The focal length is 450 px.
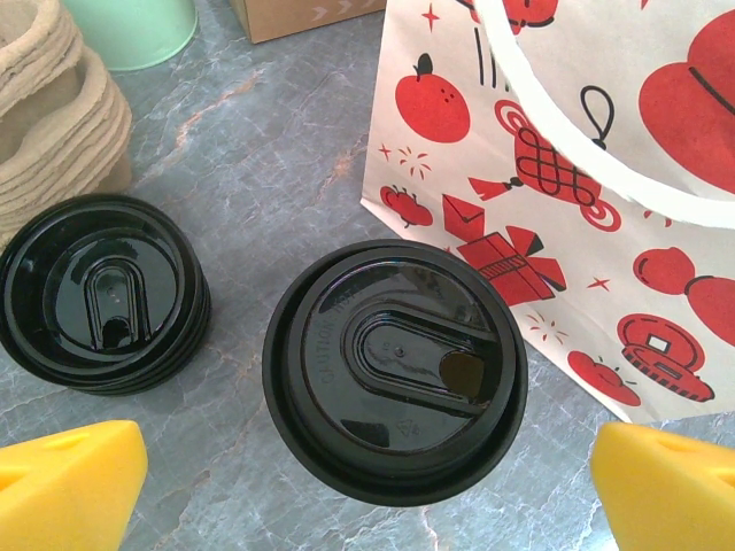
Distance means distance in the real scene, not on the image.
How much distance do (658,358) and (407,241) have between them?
0.437 feet

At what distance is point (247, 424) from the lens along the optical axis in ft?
0.796

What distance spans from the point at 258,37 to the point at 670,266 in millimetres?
318

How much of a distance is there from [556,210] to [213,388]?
196mm

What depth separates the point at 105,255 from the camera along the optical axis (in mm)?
223

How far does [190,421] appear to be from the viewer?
24.1 centimetres

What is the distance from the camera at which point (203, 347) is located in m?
0.257

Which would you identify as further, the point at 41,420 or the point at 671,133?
the point at 41,420

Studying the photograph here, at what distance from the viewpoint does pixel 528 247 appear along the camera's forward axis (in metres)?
0.215

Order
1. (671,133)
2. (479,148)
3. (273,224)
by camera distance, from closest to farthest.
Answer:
(671,133), (479,148), (273,224)

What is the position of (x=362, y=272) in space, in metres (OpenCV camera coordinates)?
(0.000, -0.001, 0.154)

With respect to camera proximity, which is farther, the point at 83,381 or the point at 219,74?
the point at 219,74

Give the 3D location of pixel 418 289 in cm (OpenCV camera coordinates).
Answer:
(1.9, 0.5, 15.4)

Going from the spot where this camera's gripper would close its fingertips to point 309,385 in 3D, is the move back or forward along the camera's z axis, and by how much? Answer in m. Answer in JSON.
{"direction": "forward", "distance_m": 0.046}

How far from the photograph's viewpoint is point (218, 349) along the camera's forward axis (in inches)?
10.13

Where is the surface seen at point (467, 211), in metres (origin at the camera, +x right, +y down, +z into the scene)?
(0.054, -0.033, 0.228)

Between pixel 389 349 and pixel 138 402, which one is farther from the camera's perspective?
pixel 138 402

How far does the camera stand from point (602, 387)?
0.248 m

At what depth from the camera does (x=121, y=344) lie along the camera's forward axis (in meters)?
0.213

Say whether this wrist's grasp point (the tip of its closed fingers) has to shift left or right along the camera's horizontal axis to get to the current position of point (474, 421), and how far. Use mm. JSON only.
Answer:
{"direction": "right", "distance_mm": 33}

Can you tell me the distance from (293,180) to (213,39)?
0.146 m

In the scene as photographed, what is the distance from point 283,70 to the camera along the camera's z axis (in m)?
0.342

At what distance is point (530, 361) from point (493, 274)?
0.058 m

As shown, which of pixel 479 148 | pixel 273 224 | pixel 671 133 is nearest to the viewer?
pixel 671 133

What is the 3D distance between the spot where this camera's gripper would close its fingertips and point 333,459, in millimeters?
51

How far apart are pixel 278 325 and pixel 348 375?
0.030 m

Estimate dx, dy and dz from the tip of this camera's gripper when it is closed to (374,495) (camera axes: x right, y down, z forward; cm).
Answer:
(0.3, 3.1, 4.1)
